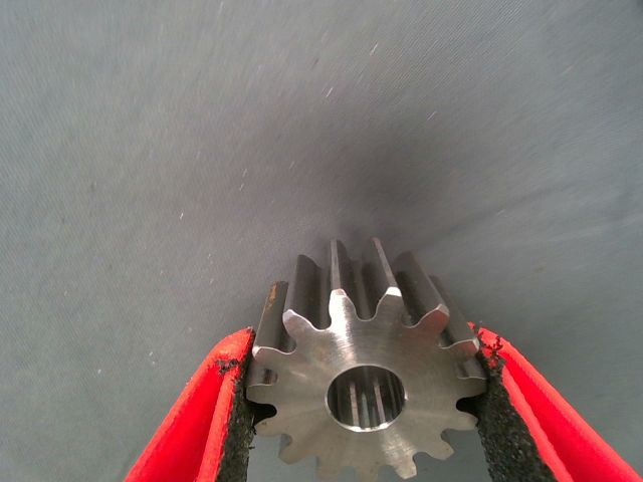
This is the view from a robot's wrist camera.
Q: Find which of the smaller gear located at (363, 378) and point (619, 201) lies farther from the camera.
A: Point (619, 201).
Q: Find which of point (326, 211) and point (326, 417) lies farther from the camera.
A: Point (326, 211).
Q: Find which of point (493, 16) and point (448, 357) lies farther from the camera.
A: Point (493, 16).
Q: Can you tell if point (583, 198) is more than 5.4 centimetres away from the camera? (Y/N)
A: Y.
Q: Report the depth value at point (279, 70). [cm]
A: 11.0 centimetres.
